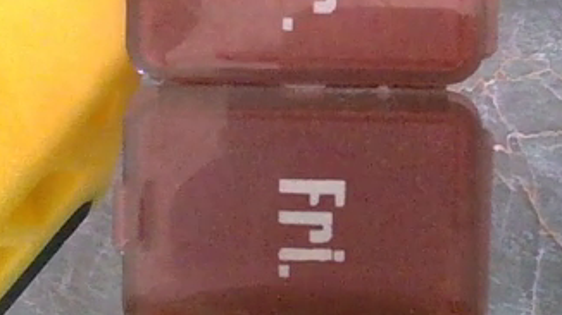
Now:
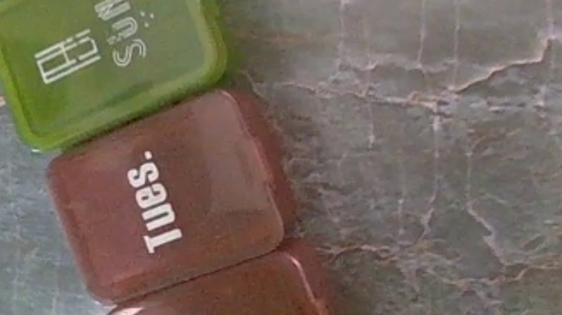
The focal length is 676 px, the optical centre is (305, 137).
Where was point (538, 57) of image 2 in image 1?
out of view
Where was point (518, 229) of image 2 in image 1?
out of view
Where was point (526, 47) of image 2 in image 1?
out of view
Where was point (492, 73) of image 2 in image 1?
out of view
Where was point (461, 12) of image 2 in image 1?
out of view
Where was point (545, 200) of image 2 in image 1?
out of view
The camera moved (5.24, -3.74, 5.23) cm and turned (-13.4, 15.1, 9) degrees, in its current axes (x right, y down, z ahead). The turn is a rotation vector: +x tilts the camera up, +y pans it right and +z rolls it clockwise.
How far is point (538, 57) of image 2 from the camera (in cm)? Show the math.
Same point in image 1: out of view, so can't triangulate
Depth ~ 11.9 cm
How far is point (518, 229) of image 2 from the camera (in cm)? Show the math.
Same point in image 1: out of view, so can't triangulate
Depth ~ 12.3 cm
